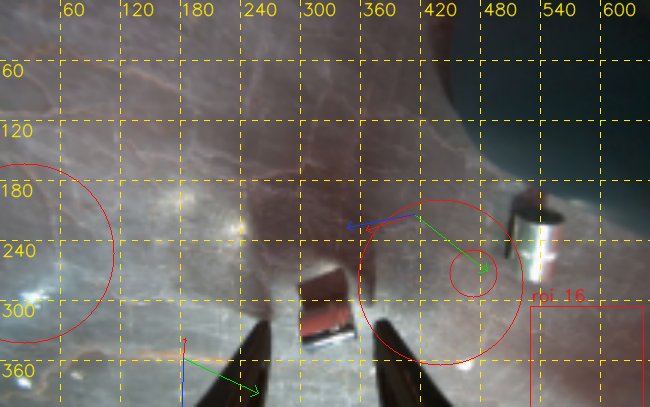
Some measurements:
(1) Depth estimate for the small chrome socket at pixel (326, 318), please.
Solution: Approx. 9.1 cm
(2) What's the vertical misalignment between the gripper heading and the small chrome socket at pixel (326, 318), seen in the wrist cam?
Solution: 0.8 cm up
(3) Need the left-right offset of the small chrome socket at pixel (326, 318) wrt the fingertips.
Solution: 0.2 cm to the right
